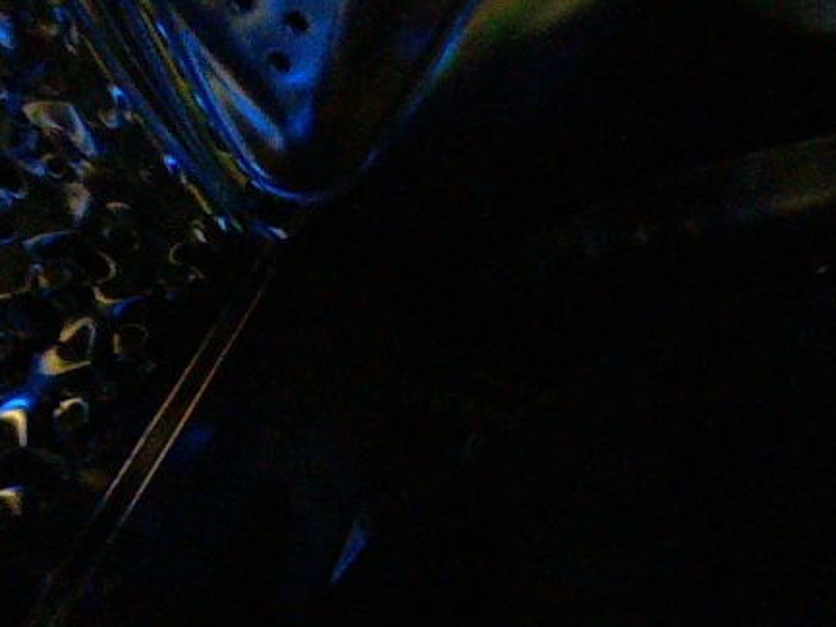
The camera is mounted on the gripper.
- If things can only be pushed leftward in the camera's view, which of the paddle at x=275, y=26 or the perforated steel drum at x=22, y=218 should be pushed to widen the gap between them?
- the perforated steel drum
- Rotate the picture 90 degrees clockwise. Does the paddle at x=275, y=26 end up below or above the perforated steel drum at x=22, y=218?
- below
